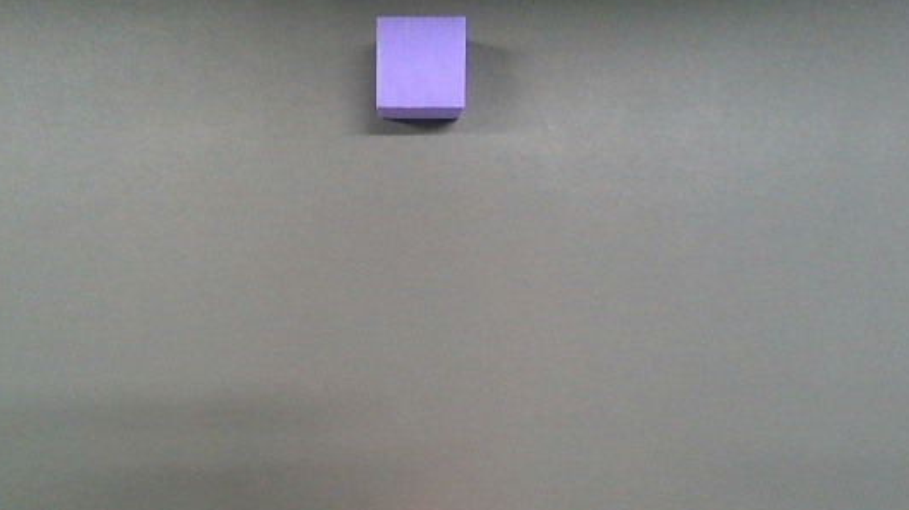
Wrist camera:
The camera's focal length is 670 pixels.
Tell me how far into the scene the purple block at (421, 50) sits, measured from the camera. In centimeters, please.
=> 45.5 centimeters
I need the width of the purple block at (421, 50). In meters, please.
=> 0.060 meters
